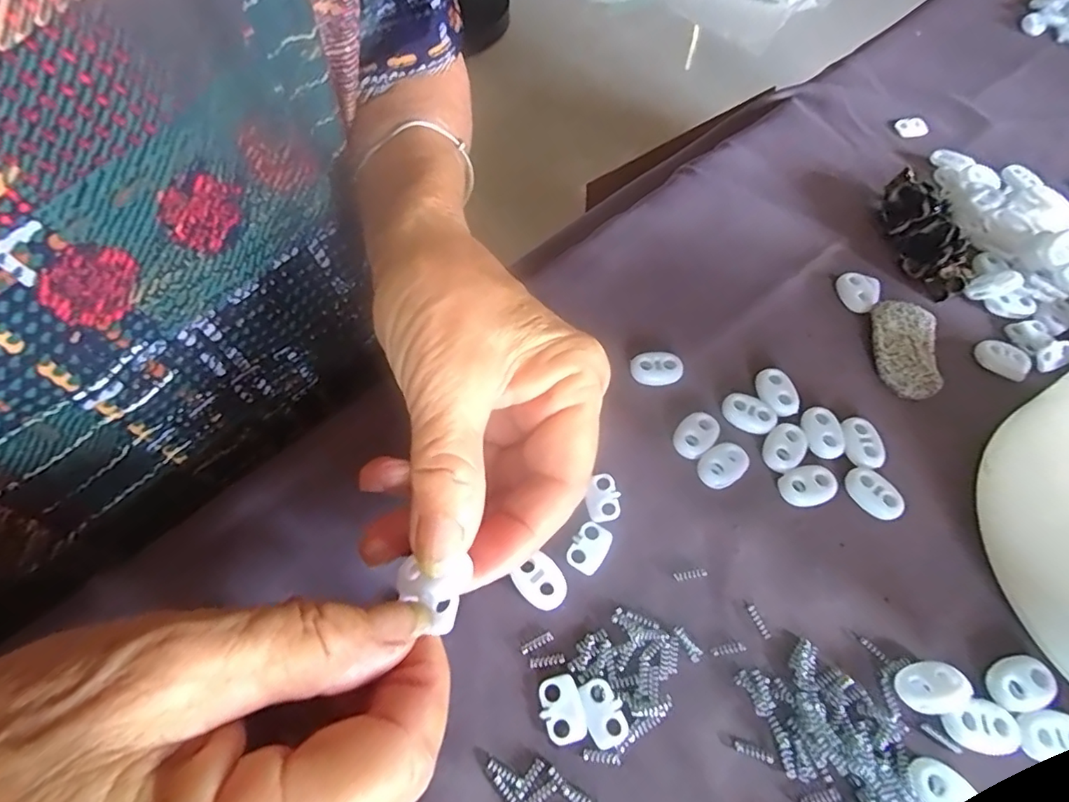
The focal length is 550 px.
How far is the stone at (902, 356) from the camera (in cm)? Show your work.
Endpoints: (900, 300), (911, 400)
True size ≈ 4.5 cm
Apparent size = √((911 − 900)² + (400 − 300)²) = 101 px
Distance from the camera = focal length × true size ÷ apparent size = 550 × 4.5 ÷ 101 = 24.5 cm
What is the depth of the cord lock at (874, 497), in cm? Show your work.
Endpoints: (848, 471), (900, 517)
True size ≈ 2.7 cm
Apparent size = √((900 − 848)² + (517 − 471)²) = 69 px
Distance from the camera = focal length × true size ÷ apparent size = 550 × 2.7 ÷ 69 = 21.5 cm
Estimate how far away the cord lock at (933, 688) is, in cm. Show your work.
Endpoints: (894, 688), (973, 688)
True size ≈ 2.6 cm
Apparent size = 973 − 894 = 79 px
Distance from the camera = focal length × true size ÷ apparent size = 550 × 2.6 ÷ 79 = 18.1 cm
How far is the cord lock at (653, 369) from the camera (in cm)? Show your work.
Endpoints: (629, 369), (683, 369)
True size ≈ 2.4 cm
Apparent size = 683 − 629 = 54 px
Distance from the camera = focal length × true size ÷ apparent size = 550 × 2.4 ÷ 54 = 24.4 cm
